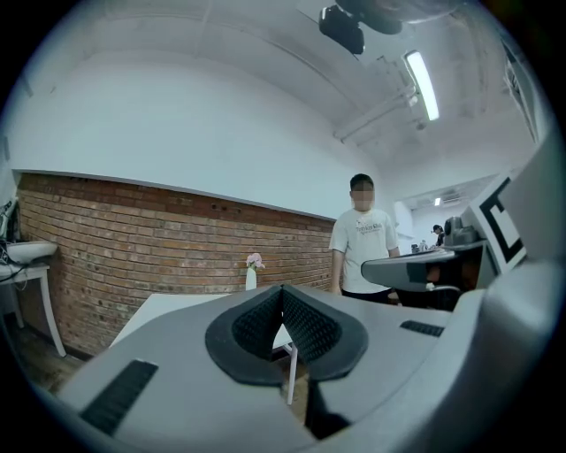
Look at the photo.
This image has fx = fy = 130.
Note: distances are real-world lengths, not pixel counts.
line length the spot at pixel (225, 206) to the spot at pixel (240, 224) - 18 cm
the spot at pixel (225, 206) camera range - 93 cm
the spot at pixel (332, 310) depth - 7 cm
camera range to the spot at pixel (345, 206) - 153 cm
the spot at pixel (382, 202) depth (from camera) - 246 cm
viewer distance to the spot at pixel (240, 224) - 98 cm
